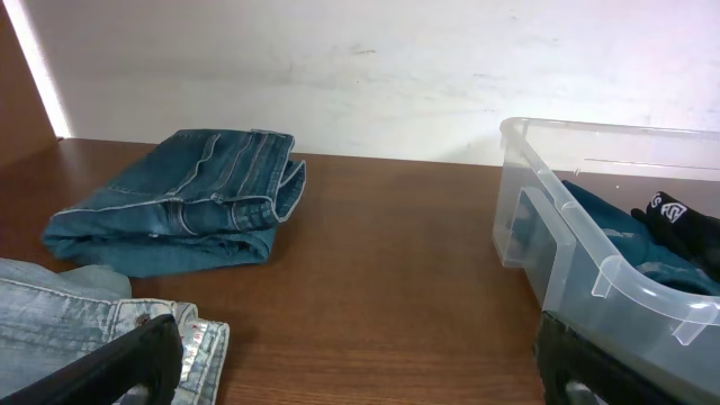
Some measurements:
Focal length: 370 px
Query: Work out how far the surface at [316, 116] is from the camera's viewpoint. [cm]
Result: I'd say 60.1 cm.
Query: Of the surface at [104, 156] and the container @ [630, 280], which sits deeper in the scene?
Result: The surface at [104, 156] is deeper.
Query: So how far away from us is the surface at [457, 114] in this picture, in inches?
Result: Close to 22.9 in.
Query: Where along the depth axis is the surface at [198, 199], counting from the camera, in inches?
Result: That's 13.9 in.
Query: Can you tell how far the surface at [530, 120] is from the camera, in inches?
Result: I'd estimate 15.5 in.
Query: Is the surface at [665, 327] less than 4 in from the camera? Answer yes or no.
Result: no
